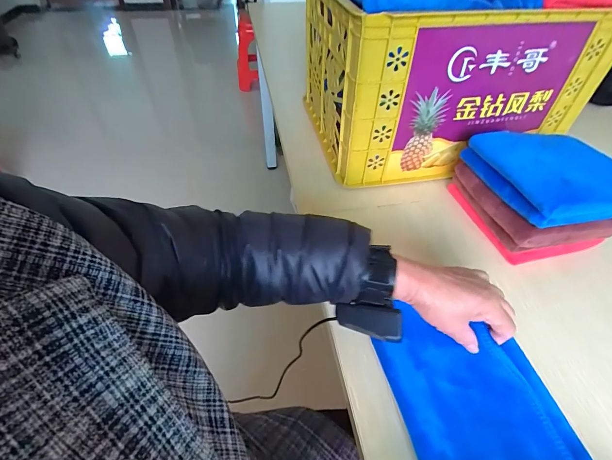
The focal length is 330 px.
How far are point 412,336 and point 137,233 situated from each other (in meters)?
0.309

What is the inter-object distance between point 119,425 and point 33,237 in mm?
96

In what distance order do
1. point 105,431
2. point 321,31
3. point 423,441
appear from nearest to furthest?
point 105,431
point 423,441
point 321,31

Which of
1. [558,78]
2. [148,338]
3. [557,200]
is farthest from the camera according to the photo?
[558,78]

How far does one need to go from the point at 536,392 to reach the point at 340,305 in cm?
22.9

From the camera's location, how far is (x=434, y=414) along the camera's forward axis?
339 mm

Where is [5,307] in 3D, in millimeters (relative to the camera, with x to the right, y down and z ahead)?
(-119, 30, 137)

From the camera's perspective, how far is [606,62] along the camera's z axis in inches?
20.67

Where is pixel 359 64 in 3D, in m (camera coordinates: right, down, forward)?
(0.073, -0.225, 0.430)

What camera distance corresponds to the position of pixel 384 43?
422mm

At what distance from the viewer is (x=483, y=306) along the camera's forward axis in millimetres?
325

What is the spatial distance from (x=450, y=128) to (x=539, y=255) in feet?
0.800

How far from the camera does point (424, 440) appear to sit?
12.47 inches

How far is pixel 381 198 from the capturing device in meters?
0.588

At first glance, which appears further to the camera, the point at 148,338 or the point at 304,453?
the point at 304,453

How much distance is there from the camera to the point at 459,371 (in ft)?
1.208

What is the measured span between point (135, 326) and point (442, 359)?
325 mm

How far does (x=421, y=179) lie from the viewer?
63.0 centimetres

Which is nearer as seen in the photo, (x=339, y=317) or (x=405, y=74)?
(x=339, y=317)

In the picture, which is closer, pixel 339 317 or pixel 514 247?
pixel 339 317

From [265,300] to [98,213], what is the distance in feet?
0.607

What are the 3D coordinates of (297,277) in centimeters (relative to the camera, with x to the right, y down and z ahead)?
(-0.8, 4.6, 33.3)

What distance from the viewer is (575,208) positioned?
1.297ft
